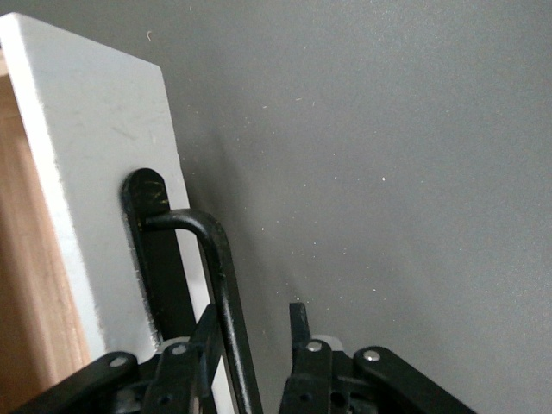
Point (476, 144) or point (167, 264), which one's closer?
Point (167, 264)

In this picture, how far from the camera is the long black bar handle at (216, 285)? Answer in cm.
15.0 cm

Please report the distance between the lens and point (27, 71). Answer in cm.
13.0 cm

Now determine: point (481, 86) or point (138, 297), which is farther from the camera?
Point (481, 86)

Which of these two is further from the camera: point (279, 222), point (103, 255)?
Point (279, 222)

